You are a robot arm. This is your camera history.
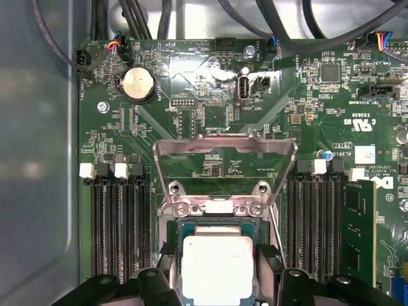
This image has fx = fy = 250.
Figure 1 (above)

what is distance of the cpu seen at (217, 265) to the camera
152 mm.
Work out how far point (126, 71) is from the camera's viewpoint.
160 mm.
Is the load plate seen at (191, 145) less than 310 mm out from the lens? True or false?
True.
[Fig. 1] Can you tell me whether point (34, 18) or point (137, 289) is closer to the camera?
Point (137, 289).
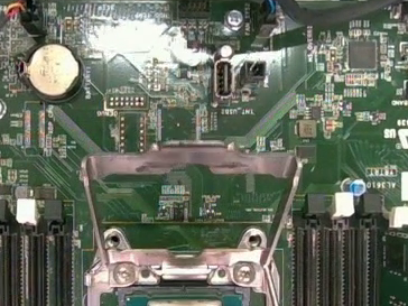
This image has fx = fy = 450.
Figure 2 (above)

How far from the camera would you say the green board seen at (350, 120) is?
187 mm.
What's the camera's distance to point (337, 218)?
170 mm.
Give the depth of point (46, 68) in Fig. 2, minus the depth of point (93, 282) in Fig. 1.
72 mm.
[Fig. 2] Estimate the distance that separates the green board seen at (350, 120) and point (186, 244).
84 mm.
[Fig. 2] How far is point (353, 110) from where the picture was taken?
188 mm.
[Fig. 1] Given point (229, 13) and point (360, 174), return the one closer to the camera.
Point (229, 13).
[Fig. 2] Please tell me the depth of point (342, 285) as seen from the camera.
178 mm.
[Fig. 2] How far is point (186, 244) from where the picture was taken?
176 mm.
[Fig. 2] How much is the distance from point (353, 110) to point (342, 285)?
71 mm.
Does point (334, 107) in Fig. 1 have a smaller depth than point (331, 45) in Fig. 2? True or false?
True.
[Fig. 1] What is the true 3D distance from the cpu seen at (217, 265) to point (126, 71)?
133 mm.
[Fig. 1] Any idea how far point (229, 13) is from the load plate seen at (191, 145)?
79 mm.
